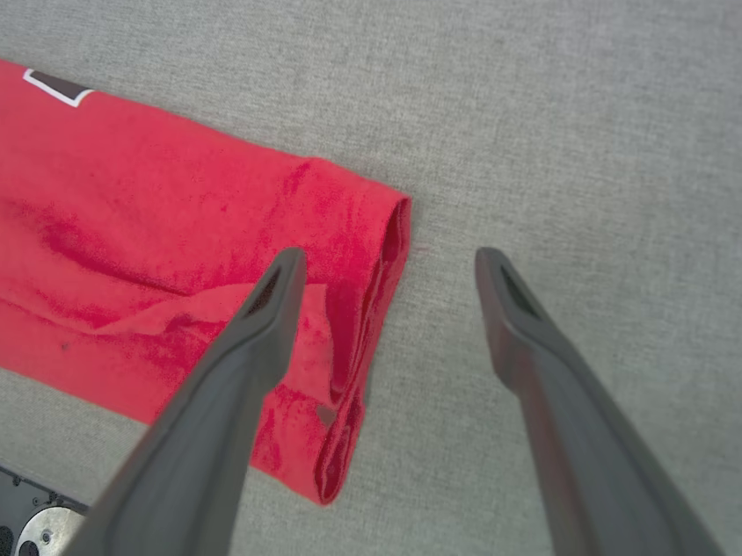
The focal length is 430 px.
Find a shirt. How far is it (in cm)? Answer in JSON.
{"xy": [90, 205], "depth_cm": 17.5}
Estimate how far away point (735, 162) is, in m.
0.153
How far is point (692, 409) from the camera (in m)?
0.146
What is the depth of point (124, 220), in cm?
17.3
